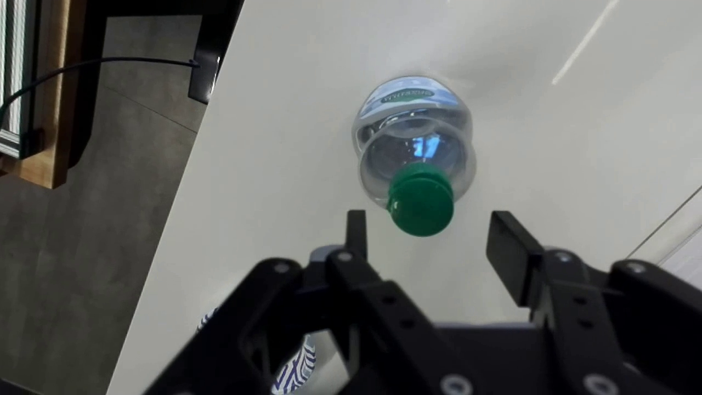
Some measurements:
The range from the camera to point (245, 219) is 46.3 centimeters.
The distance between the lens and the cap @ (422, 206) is 17.7 centimeters.
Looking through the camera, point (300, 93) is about 39.8 centimeters away.
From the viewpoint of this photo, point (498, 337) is 9.3 centimeters away.
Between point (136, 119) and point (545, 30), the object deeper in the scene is point (136, 119).
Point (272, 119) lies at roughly 41.1 centimeters from the camera.
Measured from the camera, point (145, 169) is 144.0 centimeters away.
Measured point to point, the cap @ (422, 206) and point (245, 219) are 32.5 centimeters apart.
